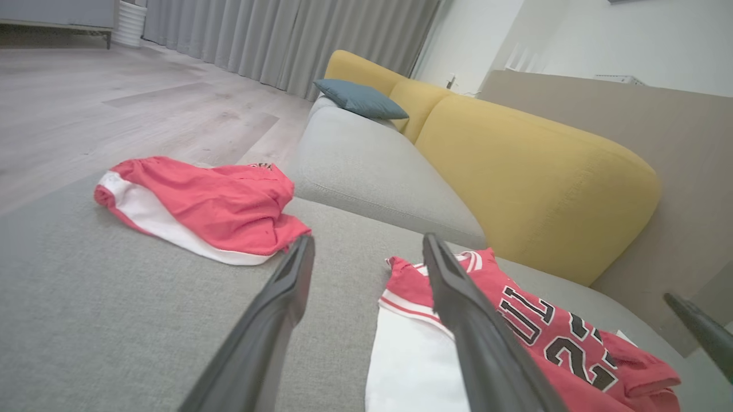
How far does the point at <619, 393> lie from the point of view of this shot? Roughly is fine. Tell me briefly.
The camera is separated from the point at <619, 393> by 0.29 metres.

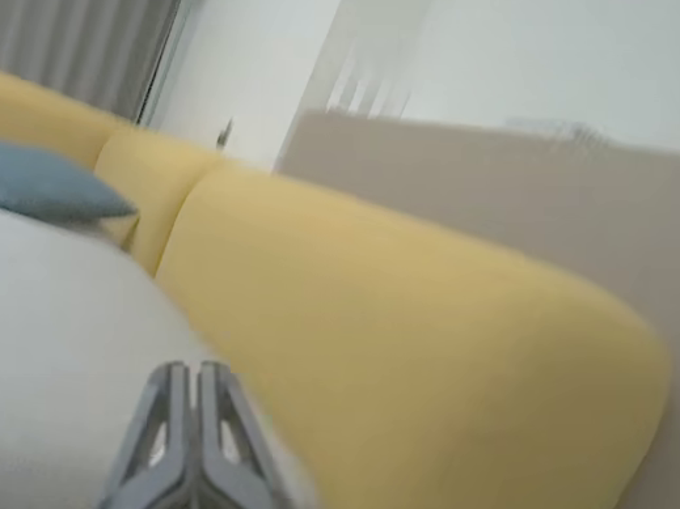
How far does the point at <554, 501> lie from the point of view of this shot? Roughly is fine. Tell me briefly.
The camera is separated from the point at <554, 501> by 0.77 metres.

